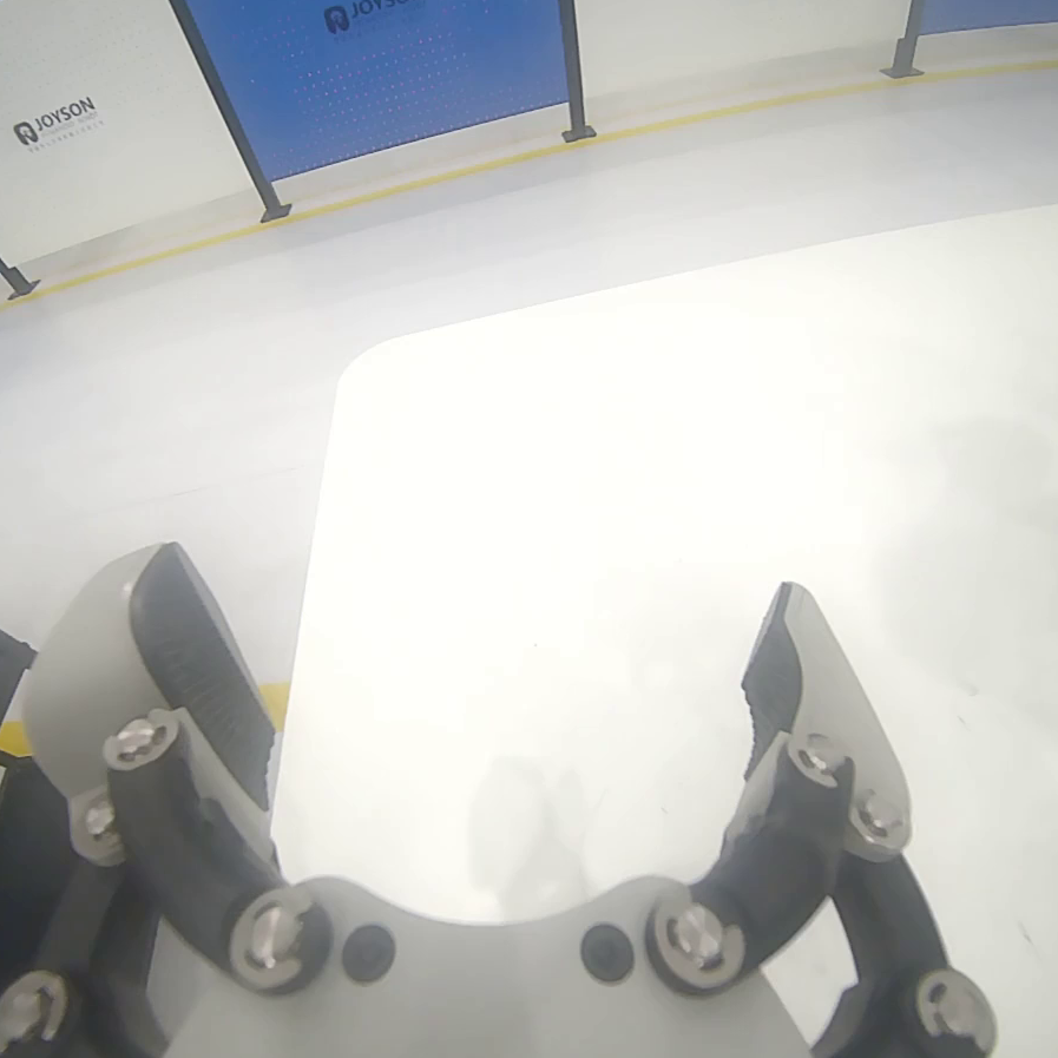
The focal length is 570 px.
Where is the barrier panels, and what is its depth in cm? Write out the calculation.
Pixel: (381, 45)
Edges: (209, 61), (564, 61)
Apparent span = 564 − 209 = 355 px
Physical span ≈ 146.7 cm
Distance = focal length × physical span / apparent span = 570 × 146.7 / 355 = 235.5 cm
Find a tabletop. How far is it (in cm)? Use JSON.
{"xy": [593, 470], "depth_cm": 33.9}
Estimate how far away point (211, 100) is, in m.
2.279
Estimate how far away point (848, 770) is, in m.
0.083
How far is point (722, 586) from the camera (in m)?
0.274
